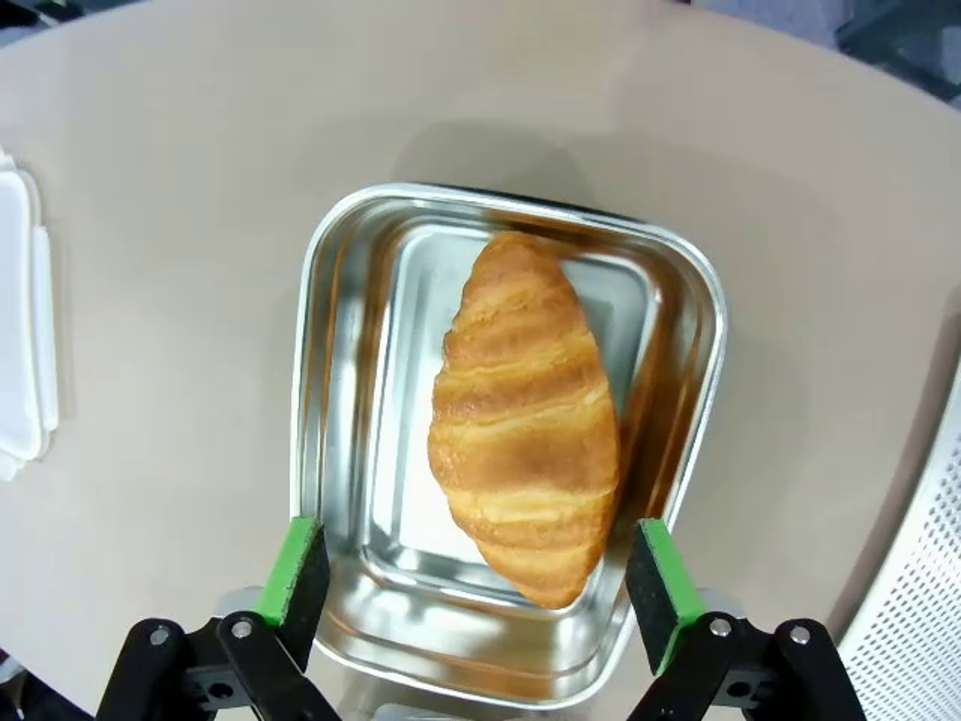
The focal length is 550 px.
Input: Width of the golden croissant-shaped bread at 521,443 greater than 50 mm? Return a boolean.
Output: True
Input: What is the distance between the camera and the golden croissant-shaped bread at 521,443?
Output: 17.2 cm or so.
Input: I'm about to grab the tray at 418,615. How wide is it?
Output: Best guess: 12.9 cm.
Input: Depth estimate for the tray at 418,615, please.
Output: Around 22.6 cm.
